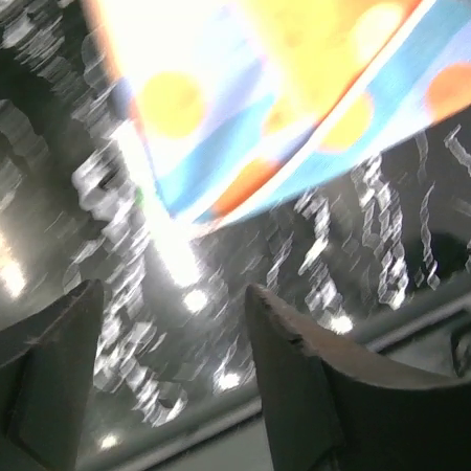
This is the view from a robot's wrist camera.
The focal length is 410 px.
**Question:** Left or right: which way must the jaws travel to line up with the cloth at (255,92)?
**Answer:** Right.

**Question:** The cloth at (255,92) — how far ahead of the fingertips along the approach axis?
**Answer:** Approx. 0.16m.

